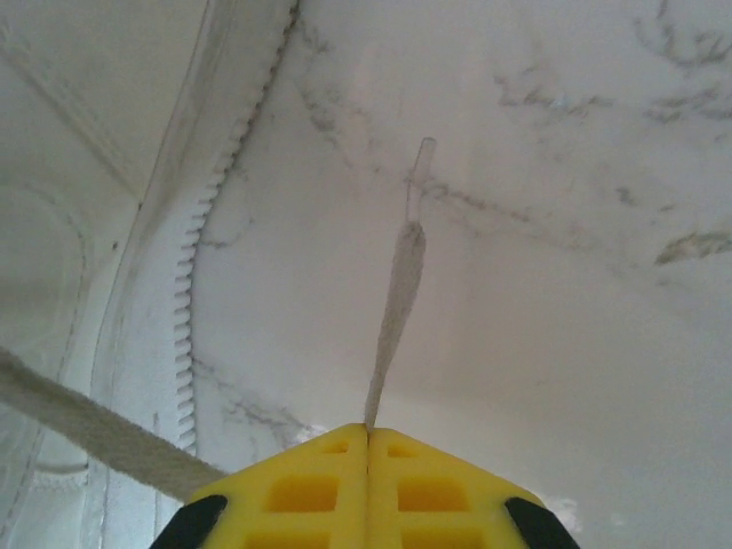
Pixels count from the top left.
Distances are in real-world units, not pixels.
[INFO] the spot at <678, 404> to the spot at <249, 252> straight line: 110 mm.
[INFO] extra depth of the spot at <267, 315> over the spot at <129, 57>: 47 mm.
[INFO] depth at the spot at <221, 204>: 128 mm.
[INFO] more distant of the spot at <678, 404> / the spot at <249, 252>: The spot at <249, 252>.
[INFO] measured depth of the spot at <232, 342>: 133 mm.
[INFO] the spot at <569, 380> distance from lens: 102 mm.
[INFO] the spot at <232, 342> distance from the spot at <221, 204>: 40 mm.
